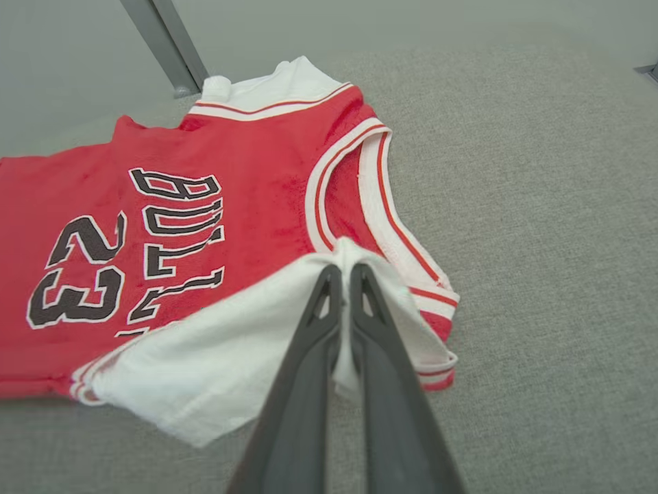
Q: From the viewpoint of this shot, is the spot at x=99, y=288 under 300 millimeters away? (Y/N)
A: Y
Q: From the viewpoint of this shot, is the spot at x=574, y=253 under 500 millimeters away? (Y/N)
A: Y
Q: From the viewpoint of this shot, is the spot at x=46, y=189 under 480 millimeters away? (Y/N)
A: Y
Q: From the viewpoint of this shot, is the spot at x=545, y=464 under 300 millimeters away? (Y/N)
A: Y
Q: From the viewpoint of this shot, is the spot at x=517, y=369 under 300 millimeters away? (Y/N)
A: Y
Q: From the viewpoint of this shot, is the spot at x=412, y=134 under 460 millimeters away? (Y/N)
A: Y
